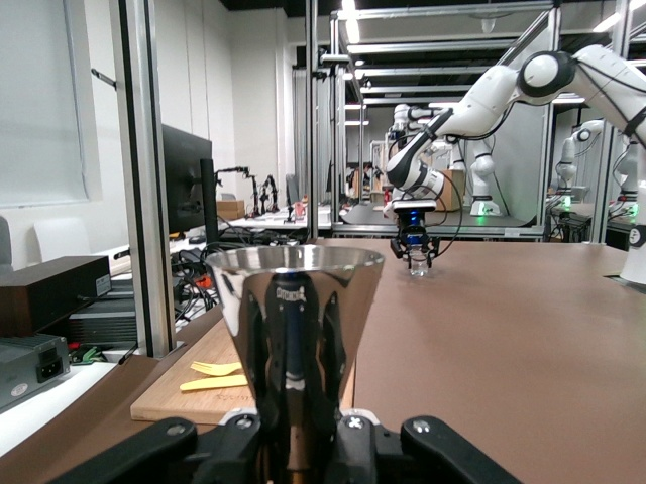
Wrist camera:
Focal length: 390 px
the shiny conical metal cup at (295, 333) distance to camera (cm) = 9
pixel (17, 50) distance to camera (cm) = 239
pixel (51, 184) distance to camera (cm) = 261
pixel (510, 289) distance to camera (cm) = 92
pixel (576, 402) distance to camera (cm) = 45
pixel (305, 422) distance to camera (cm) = 10
